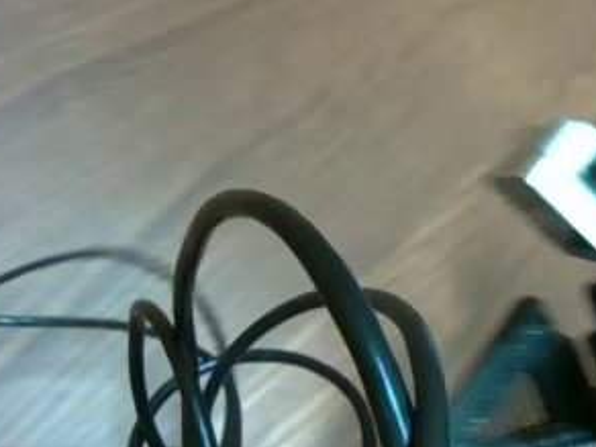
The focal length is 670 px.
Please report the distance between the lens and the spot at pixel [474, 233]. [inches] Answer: 19 in.
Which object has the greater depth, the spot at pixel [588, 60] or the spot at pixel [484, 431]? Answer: The spot at pixel [588, 60].
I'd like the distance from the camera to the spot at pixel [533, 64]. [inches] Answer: 22 in.
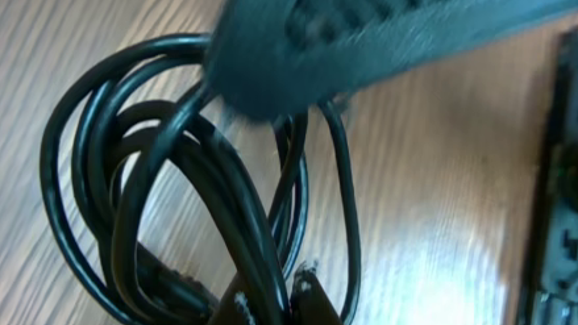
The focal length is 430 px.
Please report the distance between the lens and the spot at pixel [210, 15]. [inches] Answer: 13 in.
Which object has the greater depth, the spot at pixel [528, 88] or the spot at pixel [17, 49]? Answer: The spot at pixel [528, 88].
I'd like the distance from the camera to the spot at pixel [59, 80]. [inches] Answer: 12 in.
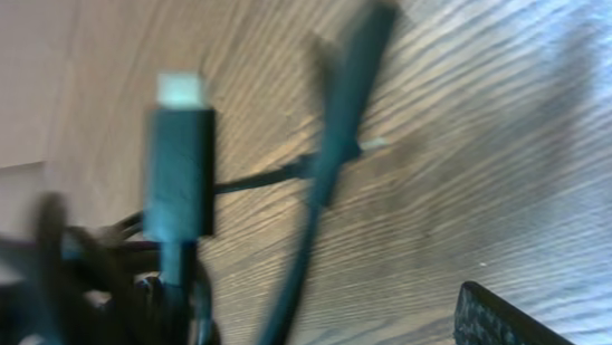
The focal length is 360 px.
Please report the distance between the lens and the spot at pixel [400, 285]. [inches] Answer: 10 in.
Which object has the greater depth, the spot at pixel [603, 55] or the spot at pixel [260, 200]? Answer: The spot at pixel [260, 200].
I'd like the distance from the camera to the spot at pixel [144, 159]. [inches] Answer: 20 in.
